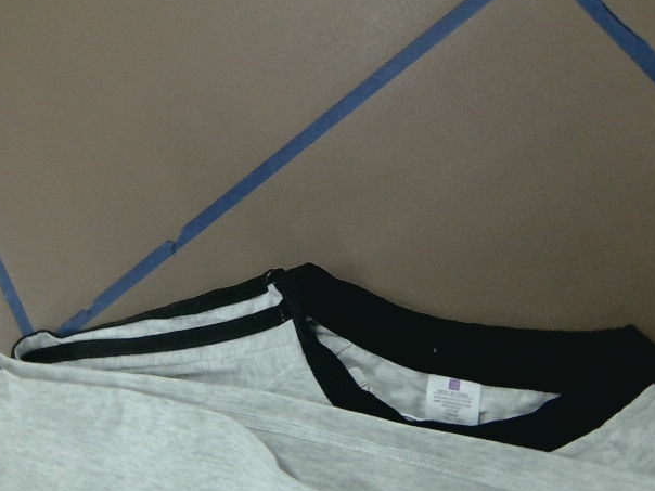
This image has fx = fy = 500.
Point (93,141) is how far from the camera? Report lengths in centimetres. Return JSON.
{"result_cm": 34.1}
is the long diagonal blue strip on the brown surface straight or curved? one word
straight
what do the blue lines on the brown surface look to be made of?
adhesive tape
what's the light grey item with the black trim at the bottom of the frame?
a shirt
